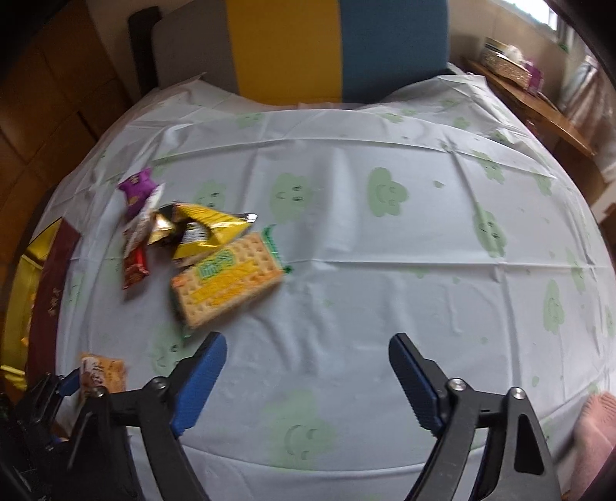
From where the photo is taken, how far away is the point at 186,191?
0.25 meters

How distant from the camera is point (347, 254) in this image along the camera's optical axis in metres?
0.20

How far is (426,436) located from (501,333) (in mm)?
111

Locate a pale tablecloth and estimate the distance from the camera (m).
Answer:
(385,270), 0.189 m

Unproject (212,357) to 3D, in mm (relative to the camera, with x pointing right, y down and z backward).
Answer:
(-42, 40, -96)

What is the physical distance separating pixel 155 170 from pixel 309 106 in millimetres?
579

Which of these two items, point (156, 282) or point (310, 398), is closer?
point (310, 398)

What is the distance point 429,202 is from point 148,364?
31.3 cm

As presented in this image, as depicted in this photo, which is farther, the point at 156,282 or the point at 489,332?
the point at 156,282

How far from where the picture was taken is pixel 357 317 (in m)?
0.17

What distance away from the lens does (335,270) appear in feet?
0.63

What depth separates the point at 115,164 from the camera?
32.4cm

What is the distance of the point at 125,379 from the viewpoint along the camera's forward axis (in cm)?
15.7

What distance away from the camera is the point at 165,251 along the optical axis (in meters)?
0.21

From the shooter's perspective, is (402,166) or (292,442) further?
(402,166)

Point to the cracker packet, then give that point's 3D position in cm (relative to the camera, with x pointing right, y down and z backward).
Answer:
(227, 281), at (-6.0, 0.9, -17.4)

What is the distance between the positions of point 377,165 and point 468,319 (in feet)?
0.61

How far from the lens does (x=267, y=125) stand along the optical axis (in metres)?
0.29

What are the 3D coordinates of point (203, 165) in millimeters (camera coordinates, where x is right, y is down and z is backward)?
(-133, -135, -265)
